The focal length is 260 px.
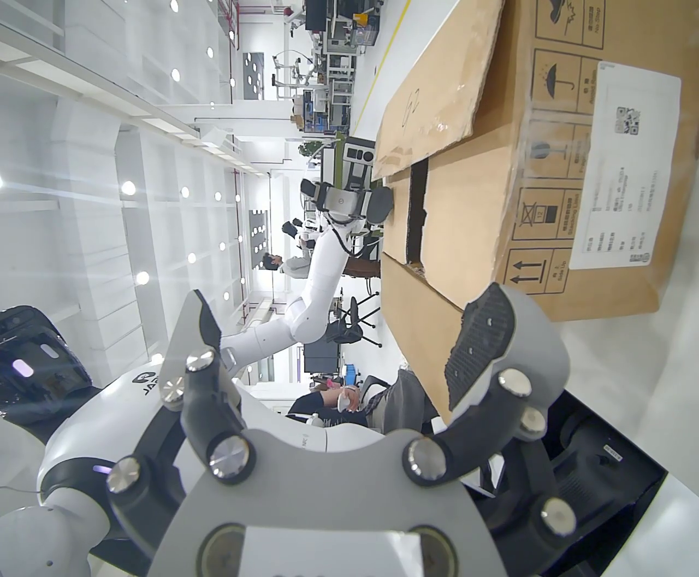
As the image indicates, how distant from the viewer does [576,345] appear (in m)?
0.268

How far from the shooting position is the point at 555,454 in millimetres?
625

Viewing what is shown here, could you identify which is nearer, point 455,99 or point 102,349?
point 455,99

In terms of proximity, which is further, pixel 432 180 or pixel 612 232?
pixel 432 180

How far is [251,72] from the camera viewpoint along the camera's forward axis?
20.788 ft

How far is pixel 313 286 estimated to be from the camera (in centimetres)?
67.7

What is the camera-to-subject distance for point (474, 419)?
63 mm

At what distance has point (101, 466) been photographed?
0.324 m

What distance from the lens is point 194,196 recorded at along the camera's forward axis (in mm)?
5868

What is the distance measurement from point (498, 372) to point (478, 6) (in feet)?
0.720

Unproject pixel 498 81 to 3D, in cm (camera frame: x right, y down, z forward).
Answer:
(9.7, -12.0, 14.8)

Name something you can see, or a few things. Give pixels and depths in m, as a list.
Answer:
- box [552,163]: 0.144 m

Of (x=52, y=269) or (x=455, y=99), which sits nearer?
(x=455, y=99)

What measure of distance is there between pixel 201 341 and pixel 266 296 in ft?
23.850

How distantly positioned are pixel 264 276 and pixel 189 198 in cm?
253.3

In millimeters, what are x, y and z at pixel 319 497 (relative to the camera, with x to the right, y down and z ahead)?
(-4, 45, 52)

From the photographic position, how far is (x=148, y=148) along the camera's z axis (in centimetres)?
470.9

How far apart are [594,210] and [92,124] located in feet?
19.043
